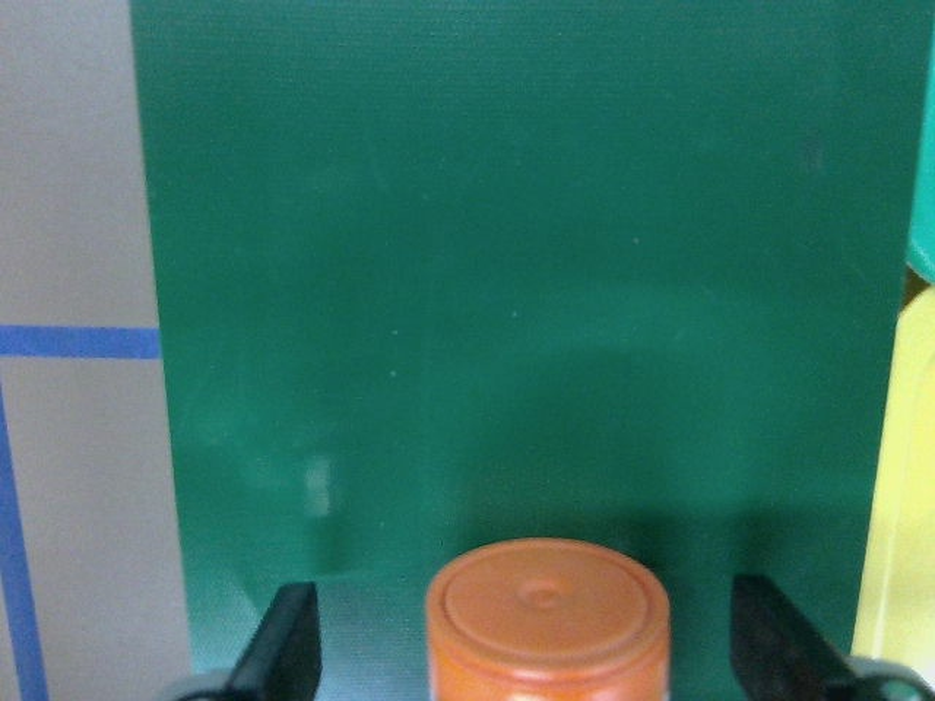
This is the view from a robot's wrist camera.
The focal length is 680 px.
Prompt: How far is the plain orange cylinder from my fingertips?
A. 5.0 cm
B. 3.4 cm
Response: B.

